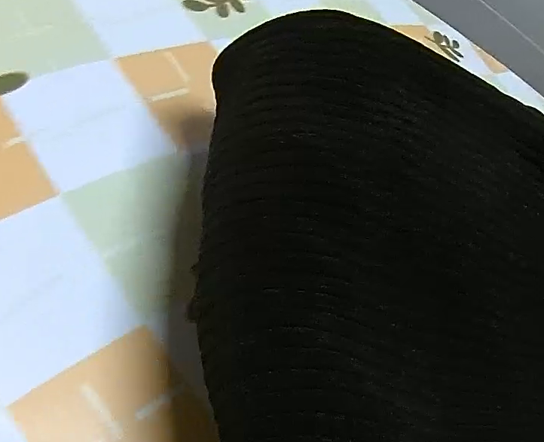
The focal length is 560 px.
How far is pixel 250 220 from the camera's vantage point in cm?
14.3

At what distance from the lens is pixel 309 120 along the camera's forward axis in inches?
6.23

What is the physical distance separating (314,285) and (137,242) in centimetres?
6.9

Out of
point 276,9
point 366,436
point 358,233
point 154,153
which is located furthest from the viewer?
point 276,9

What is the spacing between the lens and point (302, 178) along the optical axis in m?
0.15

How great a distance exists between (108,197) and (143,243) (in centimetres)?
2.0

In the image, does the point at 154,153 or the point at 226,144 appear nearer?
the point at 226,144

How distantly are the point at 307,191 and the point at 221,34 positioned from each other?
138 mm

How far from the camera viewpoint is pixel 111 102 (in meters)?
0.20

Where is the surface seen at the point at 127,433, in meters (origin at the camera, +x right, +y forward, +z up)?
(-0.042, 0.144, -0.057)

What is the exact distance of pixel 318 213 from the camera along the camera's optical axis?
14.6 cm

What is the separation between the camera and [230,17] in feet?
0.87

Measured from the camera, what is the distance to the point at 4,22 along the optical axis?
193mm

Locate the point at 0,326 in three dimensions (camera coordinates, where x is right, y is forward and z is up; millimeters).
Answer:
(-76, 141, -25)

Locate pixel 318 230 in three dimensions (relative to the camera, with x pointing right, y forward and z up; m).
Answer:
(0.012, 0.144, -0.002)

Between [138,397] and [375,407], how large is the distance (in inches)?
2.72

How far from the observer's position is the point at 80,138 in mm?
186

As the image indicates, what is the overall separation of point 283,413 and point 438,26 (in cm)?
36.4

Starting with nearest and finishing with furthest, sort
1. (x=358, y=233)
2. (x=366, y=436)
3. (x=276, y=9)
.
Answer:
1. (x=366, y=436)
2. (x=358, y=233)
3. (x=276, y=9)

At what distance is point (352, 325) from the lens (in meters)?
0.14

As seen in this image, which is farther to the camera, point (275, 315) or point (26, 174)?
point (26, 174)

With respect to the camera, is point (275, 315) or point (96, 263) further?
point (96, 263)

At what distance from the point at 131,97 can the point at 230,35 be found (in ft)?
0.24
